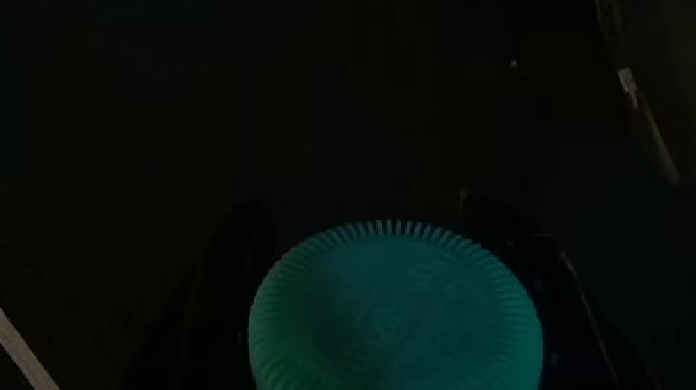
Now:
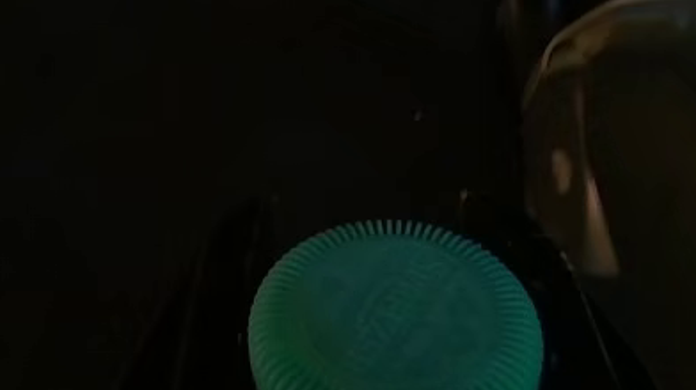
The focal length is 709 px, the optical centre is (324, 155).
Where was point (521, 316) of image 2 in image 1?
on the gripper
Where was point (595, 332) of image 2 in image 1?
on the gripper
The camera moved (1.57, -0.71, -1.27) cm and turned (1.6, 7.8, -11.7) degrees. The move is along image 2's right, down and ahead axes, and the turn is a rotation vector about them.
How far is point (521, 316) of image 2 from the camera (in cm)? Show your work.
Match in image 1: it moves with the camera, so can't triangulate
Depth ~ 7.1 cm
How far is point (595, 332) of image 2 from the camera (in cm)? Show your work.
Match in image 1: it moves with the camera, so can't triangulate
Depth ~ 7.4 cm
